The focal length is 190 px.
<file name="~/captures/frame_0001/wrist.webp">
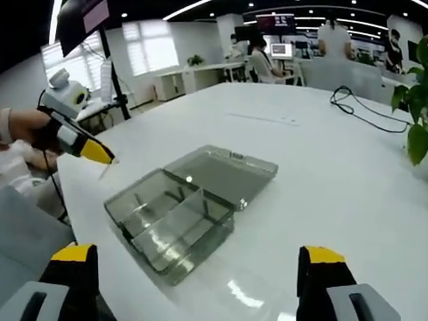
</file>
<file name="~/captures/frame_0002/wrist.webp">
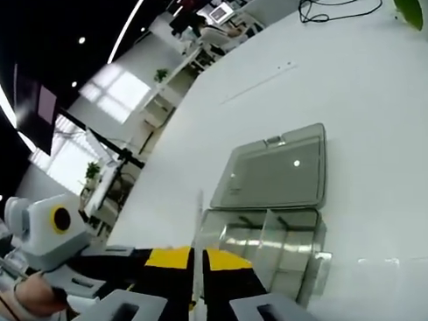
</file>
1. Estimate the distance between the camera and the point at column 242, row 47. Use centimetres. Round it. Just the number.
85
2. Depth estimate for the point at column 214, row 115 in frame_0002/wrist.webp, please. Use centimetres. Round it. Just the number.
56
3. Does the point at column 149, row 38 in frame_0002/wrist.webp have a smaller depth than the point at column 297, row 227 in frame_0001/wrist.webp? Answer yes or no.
no
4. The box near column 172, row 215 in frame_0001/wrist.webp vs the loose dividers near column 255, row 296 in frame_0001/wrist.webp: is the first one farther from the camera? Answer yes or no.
yes
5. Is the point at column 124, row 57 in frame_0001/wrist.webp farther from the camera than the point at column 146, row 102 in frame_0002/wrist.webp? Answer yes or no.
no
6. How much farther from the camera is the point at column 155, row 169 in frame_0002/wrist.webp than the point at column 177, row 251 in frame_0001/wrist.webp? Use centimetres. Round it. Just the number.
47
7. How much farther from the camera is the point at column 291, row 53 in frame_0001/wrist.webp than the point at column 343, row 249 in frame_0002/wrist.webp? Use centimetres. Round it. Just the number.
204
